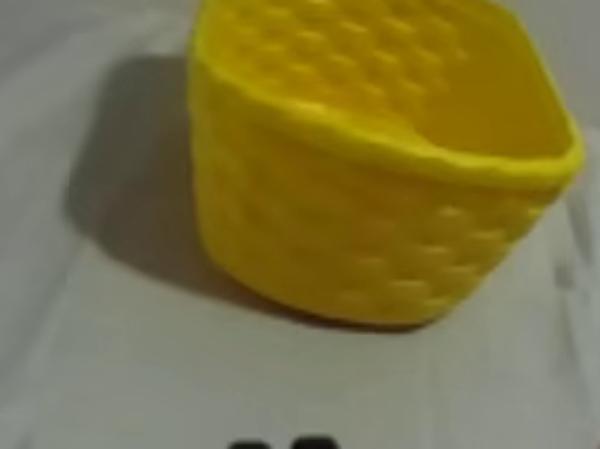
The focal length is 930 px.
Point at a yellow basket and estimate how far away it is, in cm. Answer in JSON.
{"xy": [390, 149], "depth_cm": 37.7}
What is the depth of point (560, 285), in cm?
51.7
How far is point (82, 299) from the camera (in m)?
0.424
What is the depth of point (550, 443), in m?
0.415
